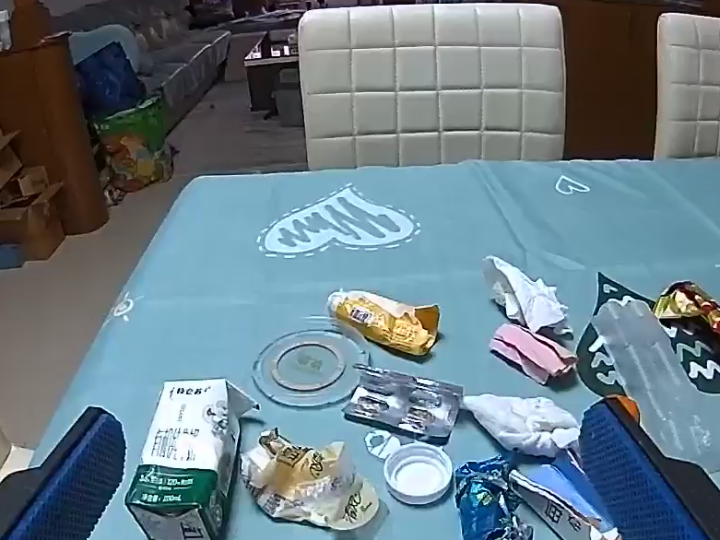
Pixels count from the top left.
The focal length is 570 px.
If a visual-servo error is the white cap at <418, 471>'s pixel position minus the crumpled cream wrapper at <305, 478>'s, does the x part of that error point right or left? right
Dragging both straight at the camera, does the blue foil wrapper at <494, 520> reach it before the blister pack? yes
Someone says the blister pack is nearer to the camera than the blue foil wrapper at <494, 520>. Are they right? no
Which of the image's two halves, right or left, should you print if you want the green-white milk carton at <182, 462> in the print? left
